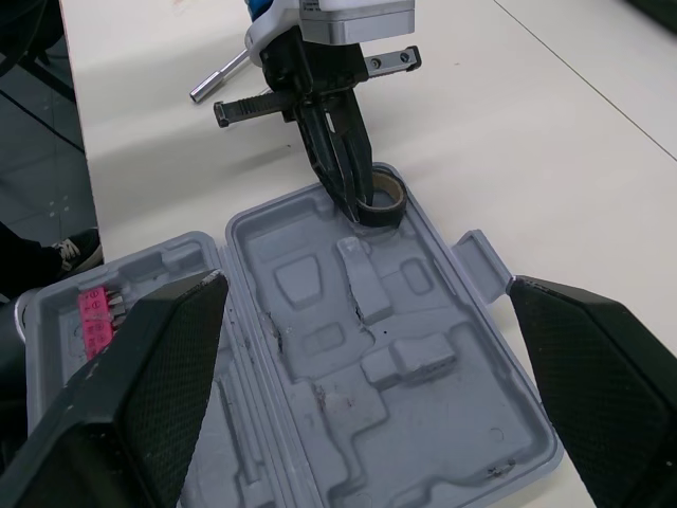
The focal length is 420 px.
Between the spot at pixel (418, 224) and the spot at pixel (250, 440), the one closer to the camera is the spot at pixel (250, 440).
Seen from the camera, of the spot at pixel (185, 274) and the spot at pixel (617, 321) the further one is the spot at pixel (185, 274).
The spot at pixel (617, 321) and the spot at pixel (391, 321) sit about 171 millimeters from each other.
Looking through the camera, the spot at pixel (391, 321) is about 240 millimeters away.
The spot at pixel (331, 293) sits 252 millimeters from the camera.
